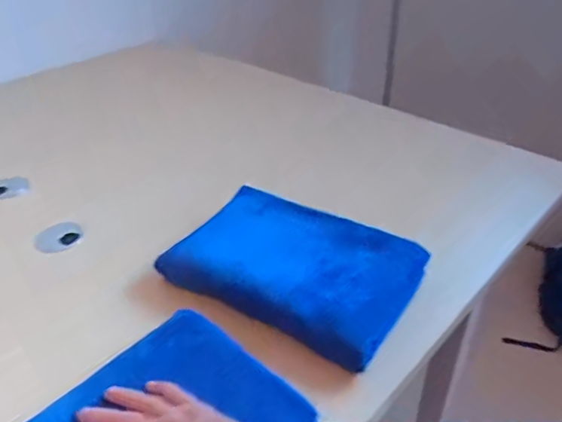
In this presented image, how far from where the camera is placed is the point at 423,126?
3.534 feet

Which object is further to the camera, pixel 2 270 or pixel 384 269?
pixel 2 270

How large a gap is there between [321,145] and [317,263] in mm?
737

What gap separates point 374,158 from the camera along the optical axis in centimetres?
116.5

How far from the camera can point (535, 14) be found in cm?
37.7

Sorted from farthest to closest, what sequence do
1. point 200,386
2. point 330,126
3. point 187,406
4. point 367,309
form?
point 330,126 → point 367,309 → point 200,386 → point 187,406

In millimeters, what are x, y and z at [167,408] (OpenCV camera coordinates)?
(-100, 174, 436)

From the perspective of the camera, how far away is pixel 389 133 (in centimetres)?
107.6

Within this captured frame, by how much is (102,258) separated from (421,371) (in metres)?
0.732

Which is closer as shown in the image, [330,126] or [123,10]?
[330,126]

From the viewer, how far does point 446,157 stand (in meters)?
1.074

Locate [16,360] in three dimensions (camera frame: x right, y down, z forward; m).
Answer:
(-0.344, 0.195, 0.647)

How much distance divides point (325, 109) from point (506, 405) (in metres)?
0.838

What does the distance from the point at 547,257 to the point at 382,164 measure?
49.95 inches

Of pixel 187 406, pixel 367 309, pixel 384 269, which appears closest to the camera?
pixel 187 406

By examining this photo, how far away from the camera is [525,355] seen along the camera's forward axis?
5.608 ft

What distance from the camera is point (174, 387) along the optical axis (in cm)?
46.4

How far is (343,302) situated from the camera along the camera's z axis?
0.564 m

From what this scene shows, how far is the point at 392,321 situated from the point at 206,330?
0.206 metres

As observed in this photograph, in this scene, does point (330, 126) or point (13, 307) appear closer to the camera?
point (13, 307)

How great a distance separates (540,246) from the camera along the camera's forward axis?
2.028m

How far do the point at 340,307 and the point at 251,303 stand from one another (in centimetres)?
10.4

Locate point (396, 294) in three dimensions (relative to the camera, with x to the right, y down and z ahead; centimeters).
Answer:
(13.5, 9.7, 57.9)
